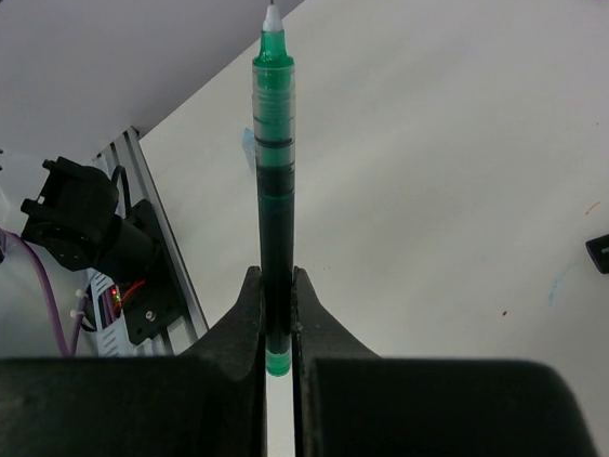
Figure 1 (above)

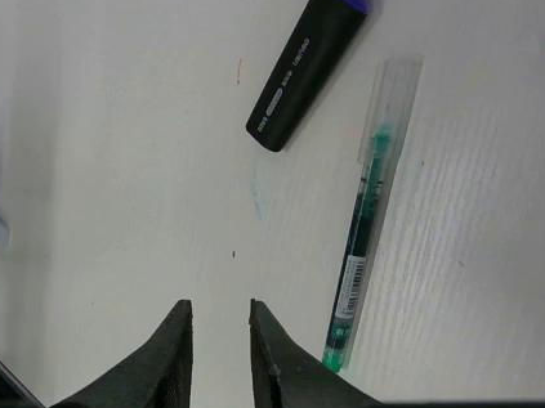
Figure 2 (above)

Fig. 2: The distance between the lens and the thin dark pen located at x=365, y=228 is 223 mm.
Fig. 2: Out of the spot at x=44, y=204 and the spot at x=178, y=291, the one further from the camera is the spot at x=44, y=204.
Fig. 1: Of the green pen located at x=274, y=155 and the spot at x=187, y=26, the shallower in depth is the green pen located at x=274, y=155.
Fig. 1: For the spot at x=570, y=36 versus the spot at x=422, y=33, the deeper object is the spot at x=422, y=33.
